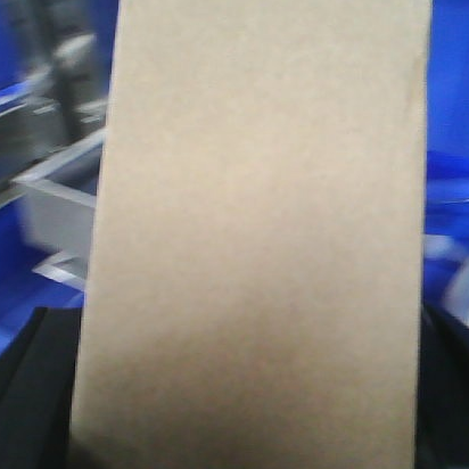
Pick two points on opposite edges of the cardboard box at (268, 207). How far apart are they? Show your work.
True size ~ 4.8 cm
Opposite edges: (98, 201), (422, 213)
Size in pixels = sqrt((422 - 98)**2 + (213 - 201)**2) = 324 px
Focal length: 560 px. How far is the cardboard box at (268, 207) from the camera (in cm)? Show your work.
Depth = focal length * true size / size in pixels = 560 * 4.8 / 324 = 8.3 cm
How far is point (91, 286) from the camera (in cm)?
8.2
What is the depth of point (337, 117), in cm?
8.2
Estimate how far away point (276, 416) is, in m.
0.08
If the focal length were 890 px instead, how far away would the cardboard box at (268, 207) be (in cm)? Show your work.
Depth = focal length * true size / size in pixels = 890 * 4.8 / 324 = 13.2 cm
